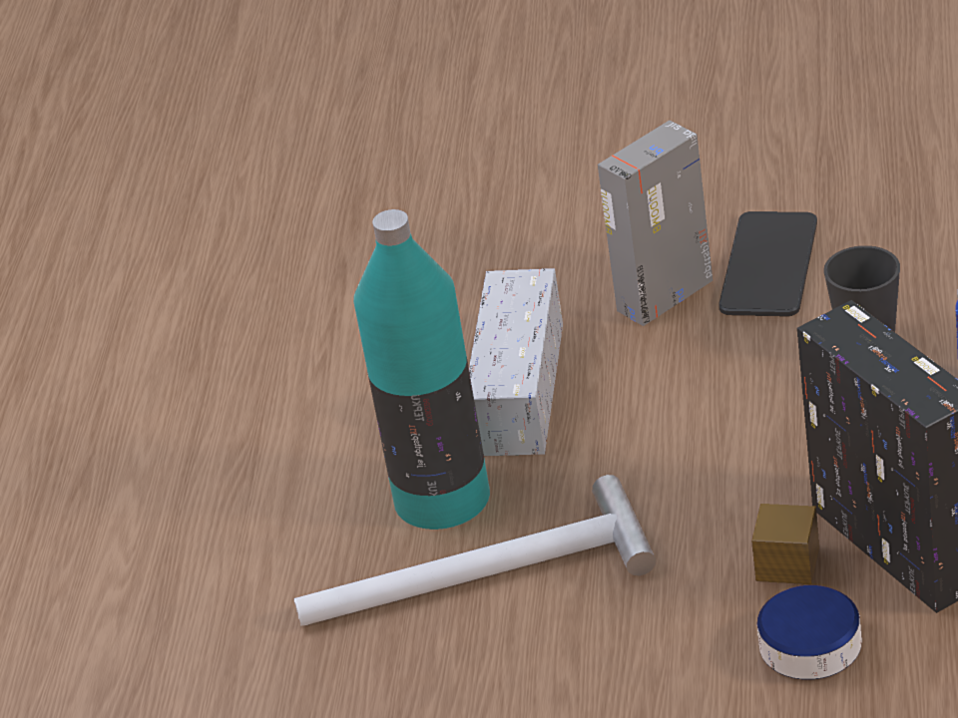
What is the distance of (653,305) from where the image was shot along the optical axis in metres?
2.918

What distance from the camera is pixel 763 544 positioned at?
259.1cm

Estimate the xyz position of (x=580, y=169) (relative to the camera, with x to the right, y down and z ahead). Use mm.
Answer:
(104, -196, 3144)

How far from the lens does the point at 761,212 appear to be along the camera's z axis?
119.19 inches

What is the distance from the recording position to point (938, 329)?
285.9 centimetres

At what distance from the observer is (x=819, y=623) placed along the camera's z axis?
251.9 centimetres

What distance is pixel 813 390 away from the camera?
2.581m

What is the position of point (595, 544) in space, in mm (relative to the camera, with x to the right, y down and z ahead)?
(102, 163, 2672)

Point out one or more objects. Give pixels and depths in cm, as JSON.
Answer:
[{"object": "phone", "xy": [768, 263], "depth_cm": 296.0}, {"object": "block", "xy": [785, 543], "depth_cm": 258.5}]

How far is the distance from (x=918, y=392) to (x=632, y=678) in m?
0.340

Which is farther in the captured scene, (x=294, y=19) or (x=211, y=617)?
(x=294, y=19)

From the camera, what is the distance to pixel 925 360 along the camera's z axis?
98.45 inches

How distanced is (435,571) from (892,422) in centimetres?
43.2

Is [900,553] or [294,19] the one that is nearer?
[900,553]

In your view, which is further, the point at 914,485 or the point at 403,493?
the point at 403,493

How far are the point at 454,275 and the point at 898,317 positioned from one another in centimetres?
44.8

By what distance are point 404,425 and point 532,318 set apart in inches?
9.28

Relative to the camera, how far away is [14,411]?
294.9cm
